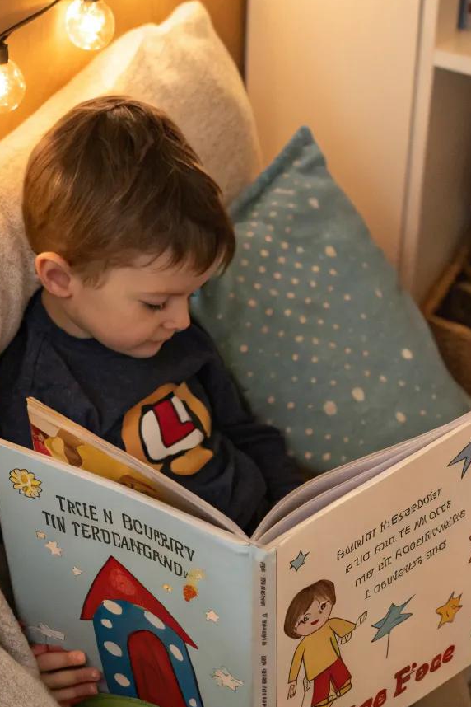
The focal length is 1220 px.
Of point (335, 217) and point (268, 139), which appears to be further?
point (268, 139)

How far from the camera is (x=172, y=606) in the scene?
109 cm

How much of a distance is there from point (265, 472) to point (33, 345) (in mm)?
327

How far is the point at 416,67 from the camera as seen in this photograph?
1.63 m

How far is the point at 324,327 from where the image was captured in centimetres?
147

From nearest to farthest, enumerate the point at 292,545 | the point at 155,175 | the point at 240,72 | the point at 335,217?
the point at 292,545 < the point at 155,175 < the point at 335,217 < the point at 240,72

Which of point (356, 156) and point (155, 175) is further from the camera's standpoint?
point (356, 156)

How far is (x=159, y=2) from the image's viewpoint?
5.18ft

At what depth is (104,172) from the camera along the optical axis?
46.5 inches

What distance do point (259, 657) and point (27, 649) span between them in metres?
0.24

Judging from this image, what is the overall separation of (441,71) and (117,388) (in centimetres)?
69

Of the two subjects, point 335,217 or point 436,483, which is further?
point 335,217

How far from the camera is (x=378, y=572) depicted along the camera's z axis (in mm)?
1105

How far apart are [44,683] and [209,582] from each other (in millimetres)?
244

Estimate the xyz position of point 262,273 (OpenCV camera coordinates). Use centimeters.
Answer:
(3, -10, 147)

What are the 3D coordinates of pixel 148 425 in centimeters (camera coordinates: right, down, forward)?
(-9, 8, 129)

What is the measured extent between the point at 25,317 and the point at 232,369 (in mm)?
279

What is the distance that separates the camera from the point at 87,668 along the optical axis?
47.0 inches

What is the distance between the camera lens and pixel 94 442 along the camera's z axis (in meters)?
1.08

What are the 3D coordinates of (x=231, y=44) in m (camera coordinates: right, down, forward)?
(-0.01, -0.45, 1.76)

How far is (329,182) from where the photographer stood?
5.02 ft

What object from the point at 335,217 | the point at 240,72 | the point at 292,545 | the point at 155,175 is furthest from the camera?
the point at 240,72

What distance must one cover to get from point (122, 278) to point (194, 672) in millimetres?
381
